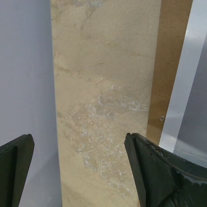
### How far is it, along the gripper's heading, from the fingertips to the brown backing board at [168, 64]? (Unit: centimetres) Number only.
3.6

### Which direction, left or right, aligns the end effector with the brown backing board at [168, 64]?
right

